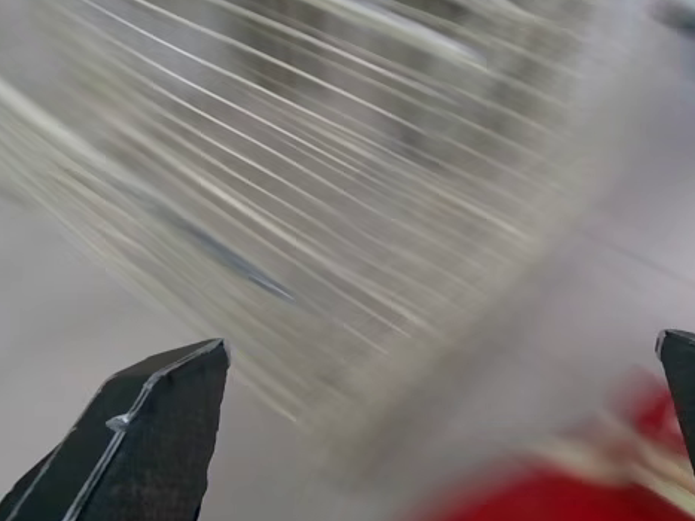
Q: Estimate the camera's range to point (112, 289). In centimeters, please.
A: 27.1 centimeters
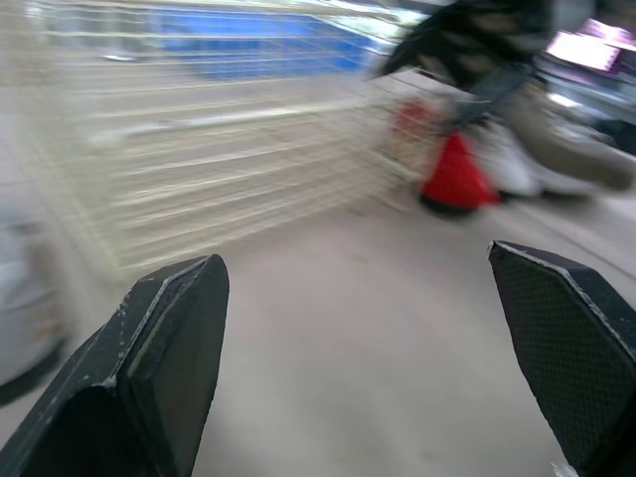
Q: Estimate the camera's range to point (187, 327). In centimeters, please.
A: 6.9 centimeters
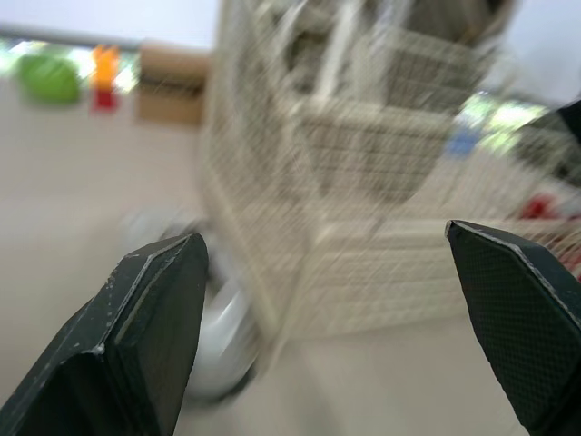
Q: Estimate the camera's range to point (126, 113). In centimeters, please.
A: 48.3 centimeters
